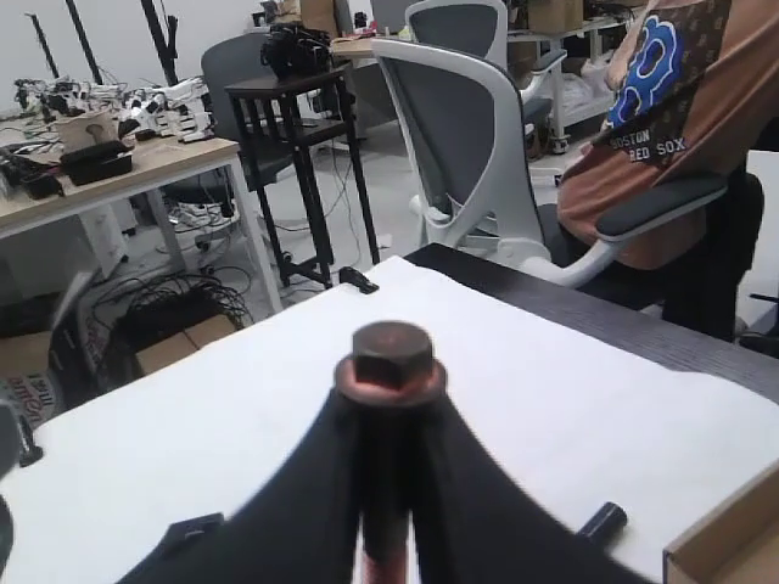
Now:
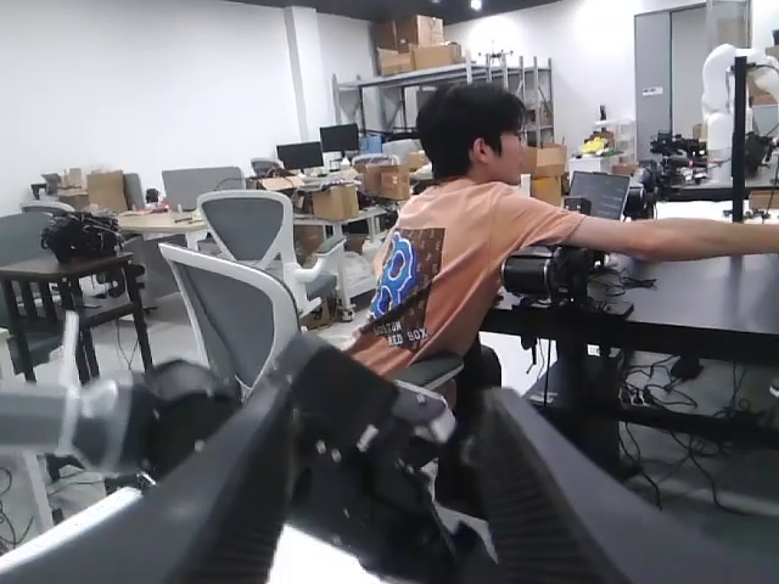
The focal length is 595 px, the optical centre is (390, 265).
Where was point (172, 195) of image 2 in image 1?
[379, 18]
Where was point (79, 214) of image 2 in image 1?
[293, 27]
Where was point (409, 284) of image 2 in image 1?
[668, 80]
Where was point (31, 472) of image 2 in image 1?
[266, 277]
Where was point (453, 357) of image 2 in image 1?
[714, 177]
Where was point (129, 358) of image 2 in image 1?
[344, 183]
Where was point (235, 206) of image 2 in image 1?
[445, 15]
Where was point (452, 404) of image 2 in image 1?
[697, 239]
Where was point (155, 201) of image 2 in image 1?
[363, 26]
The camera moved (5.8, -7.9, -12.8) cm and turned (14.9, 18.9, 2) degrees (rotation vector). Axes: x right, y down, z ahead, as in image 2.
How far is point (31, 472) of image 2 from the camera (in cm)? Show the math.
Match in image 1: (266, 277)
Lens distortion: small
Corrected for the turn = (266, 277) rotated by (-14.9, -18.9, -2) degrees = (28, 460)
Shift in y = 460 - 472 = -12 px
Pixels from centre = 460 - 265 = 195 px
Depth = (focal length · move down - pixels from centre · move ahead) / shift = (595 · (-7.9) - 195 · (-12.8)) / (-12) = (-4700.5 - (-2496)) / (-12) = -2204.5 / (-12) = 183.7 cm
